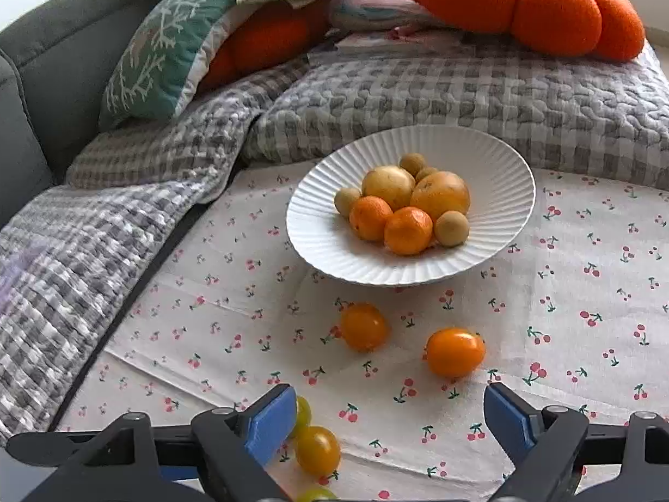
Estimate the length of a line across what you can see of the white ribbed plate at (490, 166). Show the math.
Physical size ~ 20.9 cm
Opposite edges: (286, 225), (535, 186)
Size in the image = sqrt((535 - 286)**2 + (225 - 186)**2) = 252 px
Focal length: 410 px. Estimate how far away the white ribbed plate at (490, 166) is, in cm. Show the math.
Distance = focal length * physical size / size in the image = 410 * 20.9 / 252 = 34.0 cm
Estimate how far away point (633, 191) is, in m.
0.330
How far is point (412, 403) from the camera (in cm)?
26.0
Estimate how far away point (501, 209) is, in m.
0.314
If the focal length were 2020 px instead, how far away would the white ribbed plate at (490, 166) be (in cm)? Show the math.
Distance = focal length * physical size / size in the image = 2020 * 20.9 / 252 = 167.5 cm
